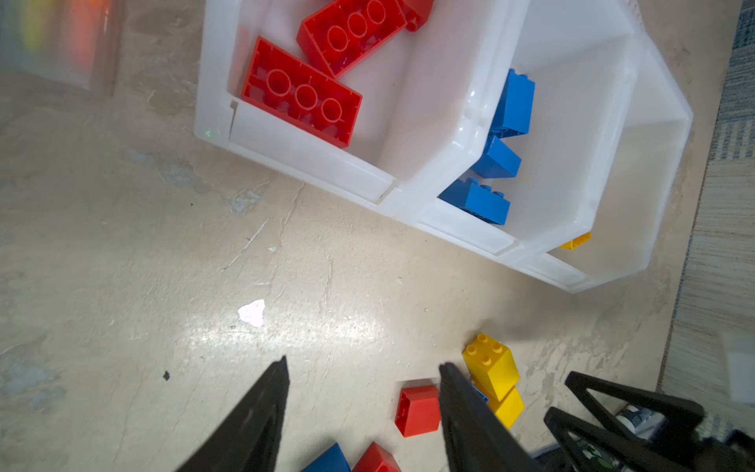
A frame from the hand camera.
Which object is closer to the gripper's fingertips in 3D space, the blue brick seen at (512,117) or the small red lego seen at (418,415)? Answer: small red lego
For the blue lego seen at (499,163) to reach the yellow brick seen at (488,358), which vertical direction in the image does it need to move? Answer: down
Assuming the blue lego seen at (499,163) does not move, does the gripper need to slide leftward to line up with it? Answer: Nope
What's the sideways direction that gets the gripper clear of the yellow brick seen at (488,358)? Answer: left
